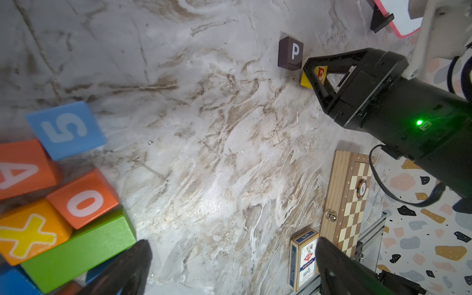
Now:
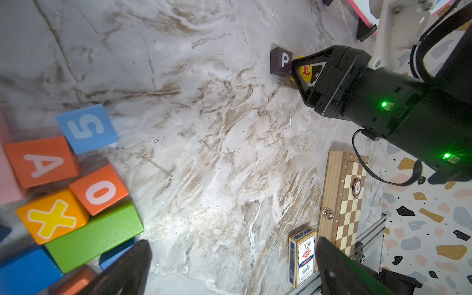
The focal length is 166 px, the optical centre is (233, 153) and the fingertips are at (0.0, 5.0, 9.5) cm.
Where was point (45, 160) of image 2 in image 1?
[15, 169]
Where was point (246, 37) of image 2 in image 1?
[253, 24]
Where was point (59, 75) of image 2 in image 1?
[31, 64]
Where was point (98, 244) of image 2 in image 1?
[84, 259]
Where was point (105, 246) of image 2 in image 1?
[92, 261]
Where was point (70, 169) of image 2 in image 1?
[48, 178]
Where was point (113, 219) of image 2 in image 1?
[101, 232]
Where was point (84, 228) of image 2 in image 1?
[67, 244]
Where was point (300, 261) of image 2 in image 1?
[301, 264]
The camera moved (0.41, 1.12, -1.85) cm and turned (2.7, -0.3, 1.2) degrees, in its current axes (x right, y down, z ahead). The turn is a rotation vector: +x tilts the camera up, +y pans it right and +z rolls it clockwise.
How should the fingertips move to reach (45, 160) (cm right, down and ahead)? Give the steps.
Match in image 1: (15, 169)
Lens distortion: small
Without the rotation = (15, 169) rotated by (-2.7, 0.3, -1.2) degrees = (16, 181)
Parallax in x = 16 - 45 = -29 px
Pixels from centre = 16 - 233 = -217 px
Depth = (focal length × move right - pixels from centre × move ahead) / parallax = (166 × 0.41 - (-217) × (-1.85)) / (-29) = (68.06 - 401.45) / (-29) = -333.39 / (-29) = 11.5 cm
Right of the camera = (x - centre x) × depth / focal length = (45 - 233) × 11.5 / 166 = -13.0 cm
Down from the camera = (y - centre y) × depth / focal length = (160 - 153) × 11.5 / 166 = 0.5 cm
From the fingertips = (right, down, depth) - fingertips = (-13.0, 0.5, 11.5) - (0.0, 5.0, 9.5) = (-13.0, -4.5, 2.0) cm
Would the fingertips close on that exact spot? no
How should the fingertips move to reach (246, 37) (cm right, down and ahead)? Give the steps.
Match in image 1: (253, 24)
Lens distortion: small
Without the rotation = (253, 24) rotated by (-2.7, 0.3, -1.2) degrees = (251, 36)
Parallax in x = 251 - 246 = 5 px, too small to triangulate
Depth ≈ 21.2 cm
Right of the camera ≈ 1.7 cm
Down from the camera ≈ -13.9 cm
From the fingertips = (right, down, depth) - fingertips = (1.7, -13.9, 21.2) - (0.0, 5.0, 9.5) = (1.7, -18.9, 11.7) cm
Would the fingertips close on that exact spot? no
